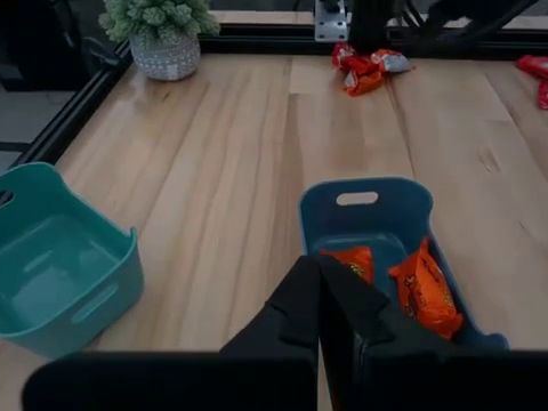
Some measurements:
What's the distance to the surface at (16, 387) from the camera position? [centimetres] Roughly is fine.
~24 centimetres.

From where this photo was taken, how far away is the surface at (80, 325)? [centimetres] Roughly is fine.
~24 centimetres.

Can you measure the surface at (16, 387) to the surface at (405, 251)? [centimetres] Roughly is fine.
~30 centimetres.

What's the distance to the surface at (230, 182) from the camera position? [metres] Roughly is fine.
~0.38 metres.

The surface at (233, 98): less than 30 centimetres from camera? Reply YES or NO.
NO.

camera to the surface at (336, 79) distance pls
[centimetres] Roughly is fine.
~52 centimetres.

